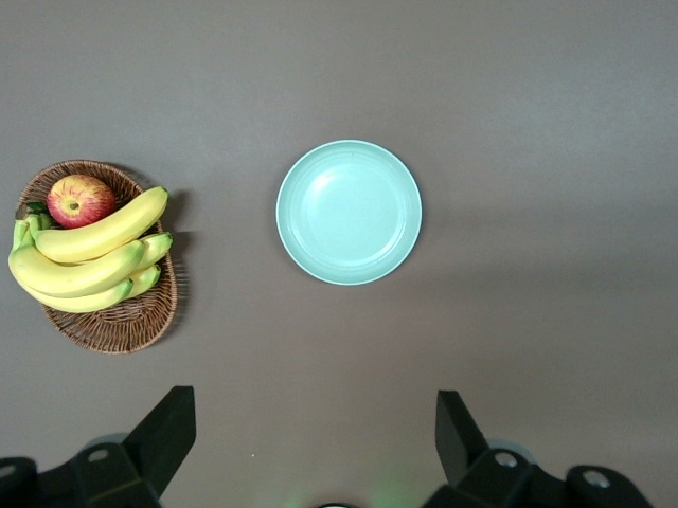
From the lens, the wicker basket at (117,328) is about 61.2 centimeters away.
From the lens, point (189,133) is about 56.6 centimeters away.
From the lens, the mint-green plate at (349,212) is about 57.9 centimeters away.
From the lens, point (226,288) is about 61.0 centimeters away.
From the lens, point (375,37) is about 53.9 centimeters away.
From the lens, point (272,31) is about 53.8 centimeters away.
